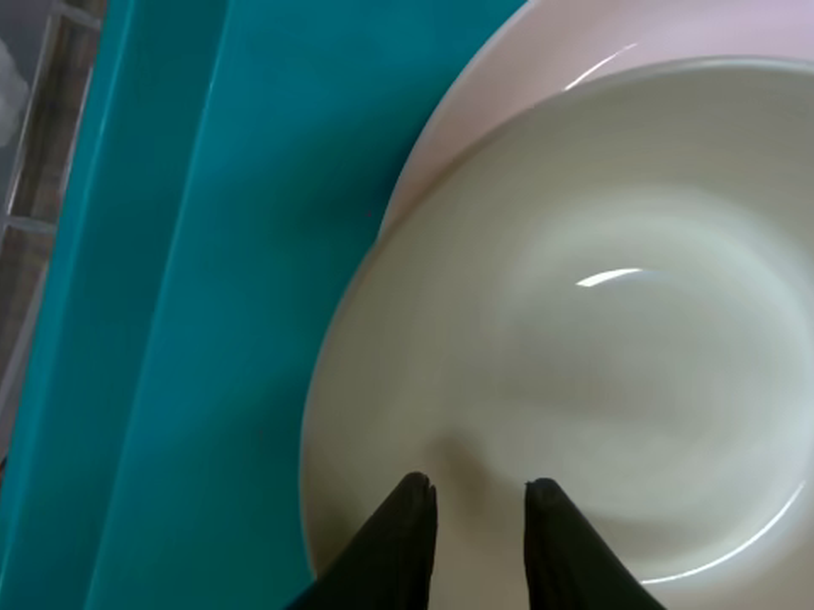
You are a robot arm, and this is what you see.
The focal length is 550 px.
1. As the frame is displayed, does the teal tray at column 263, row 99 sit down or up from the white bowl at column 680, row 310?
up
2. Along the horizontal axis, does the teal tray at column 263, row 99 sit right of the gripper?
nope
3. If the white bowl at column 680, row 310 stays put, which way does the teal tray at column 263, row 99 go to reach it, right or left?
right
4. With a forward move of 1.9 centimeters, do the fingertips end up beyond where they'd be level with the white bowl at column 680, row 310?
nope
